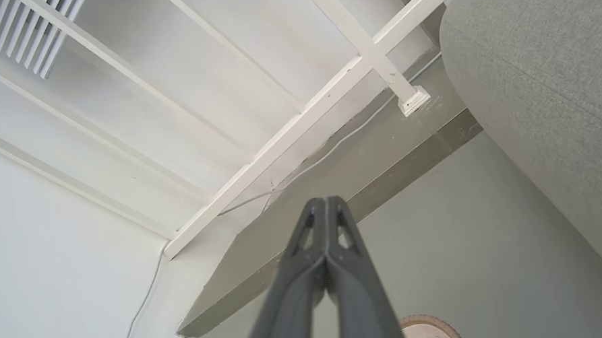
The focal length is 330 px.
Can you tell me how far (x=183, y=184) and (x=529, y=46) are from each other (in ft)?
2.72

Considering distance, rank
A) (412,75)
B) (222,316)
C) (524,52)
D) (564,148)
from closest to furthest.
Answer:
(564,148) < (524,52) < (412,75) < (222,316)

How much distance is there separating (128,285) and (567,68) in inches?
44.45

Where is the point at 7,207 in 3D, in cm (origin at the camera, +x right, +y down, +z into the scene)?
(-75.9, 10.0, 84.8)

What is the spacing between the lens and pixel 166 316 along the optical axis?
3.433 feet

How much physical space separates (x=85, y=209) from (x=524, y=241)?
1.05 m

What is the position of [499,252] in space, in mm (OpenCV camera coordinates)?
(312, 132, 498)

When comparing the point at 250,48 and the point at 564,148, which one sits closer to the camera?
the point at 564,148

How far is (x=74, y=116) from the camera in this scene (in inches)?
31.29

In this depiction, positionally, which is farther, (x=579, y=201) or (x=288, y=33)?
(x=288, y=33)

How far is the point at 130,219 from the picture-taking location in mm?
952

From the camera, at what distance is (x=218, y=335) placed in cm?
100.1

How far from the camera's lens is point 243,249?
3.461 ft

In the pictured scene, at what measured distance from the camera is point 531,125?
0.26 m

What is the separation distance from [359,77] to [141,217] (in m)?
0.72

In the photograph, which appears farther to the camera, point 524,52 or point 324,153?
point 324,153

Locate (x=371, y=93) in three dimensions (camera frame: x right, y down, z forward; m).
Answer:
(0.212, -0.226, 0.995)

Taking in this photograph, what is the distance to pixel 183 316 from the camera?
42.33 inches

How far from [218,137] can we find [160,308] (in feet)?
2.00

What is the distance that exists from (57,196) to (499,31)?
41.82 inches

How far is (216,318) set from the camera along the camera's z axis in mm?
1024

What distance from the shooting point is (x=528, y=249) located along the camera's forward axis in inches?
18.39

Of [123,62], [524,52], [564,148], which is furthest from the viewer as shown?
[123,62]
